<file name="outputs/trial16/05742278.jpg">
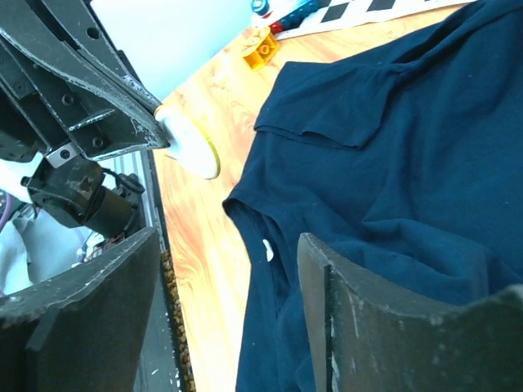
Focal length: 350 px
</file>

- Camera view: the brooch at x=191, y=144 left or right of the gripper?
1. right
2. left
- 2
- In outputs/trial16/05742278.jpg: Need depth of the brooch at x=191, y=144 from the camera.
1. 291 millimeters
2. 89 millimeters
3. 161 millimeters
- 3
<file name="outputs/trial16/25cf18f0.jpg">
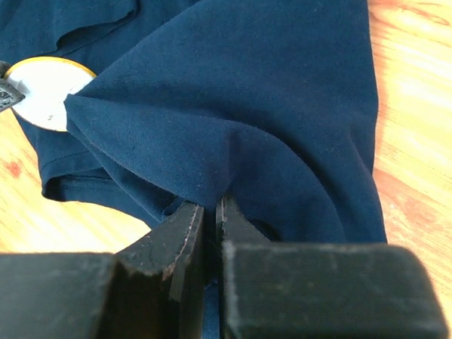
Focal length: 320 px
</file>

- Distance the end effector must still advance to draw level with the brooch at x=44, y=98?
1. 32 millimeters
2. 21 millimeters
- 1
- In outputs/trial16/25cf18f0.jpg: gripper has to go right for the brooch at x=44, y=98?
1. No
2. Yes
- 1
